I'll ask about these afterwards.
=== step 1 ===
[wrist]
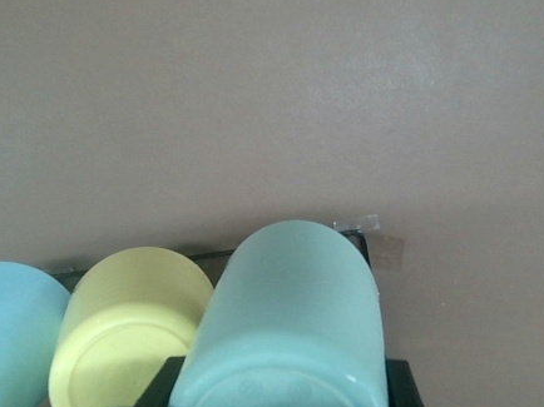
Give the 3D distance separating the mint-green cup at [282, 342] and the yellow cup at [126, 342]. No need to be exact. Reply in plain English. The direct distance between the mint-green cup at [282, 342] and the yellow cup at [126, 342] works out to 4 inches.
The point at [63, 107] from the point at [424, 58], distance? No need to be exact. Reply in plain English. In the real scene, the point at [63, 107] and the point at [424, 58] are separated by 9 inches, point to point.
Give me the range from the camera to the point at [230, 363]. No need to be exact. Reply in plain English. The depth of the point at [230, 363] is 5 inches.
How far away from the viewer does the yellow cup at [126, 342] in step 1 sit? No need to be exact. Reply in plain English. The depth of the yellow cup at [126, 342] in step 1 is 8 inches.
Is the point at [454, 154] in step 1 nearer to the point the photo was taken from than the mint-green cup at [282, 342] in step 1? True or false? False.
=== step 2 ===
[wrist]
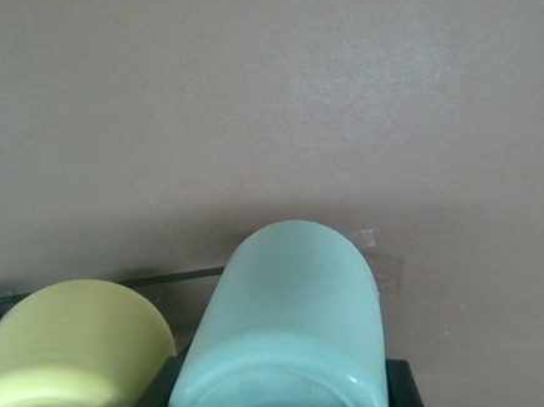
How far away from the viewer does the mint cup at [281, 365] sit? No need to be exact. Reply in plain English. By my estimate, the mint cup at [281, 365] is 5 inches from the camera.
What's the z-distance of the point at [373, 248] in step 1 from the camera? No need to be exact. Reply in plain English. The range from the camera to the point at [373, 248] in step 1 is 13 inches.
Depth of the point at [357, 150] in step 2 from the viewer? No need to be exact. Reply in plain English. In camera coordinates, the point at [357, 150] in step 2 has a depth of 11 inches.
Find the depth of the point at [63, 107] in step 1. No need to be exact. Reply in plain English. Looking through the camera, the point at [63, 107] in step 1 is about 13 inches away.
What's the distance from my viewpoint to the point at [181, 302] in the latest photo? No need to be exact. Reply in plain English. The point at [181, 302] in the latest photo is at a depth of 11 inches.
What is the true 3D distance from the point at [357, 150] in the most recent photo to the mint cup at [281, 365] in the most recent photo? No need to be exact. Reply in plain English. The actual distance between the point at [357, 150] in the most recent photo and the mint cup at [281, 365] in the most recent photo is close to 7 inches.
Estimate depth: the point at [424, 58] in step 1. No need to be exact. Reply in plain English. Looking through the camera, the point at [424, 58] in step 1 is about 12 inches away.
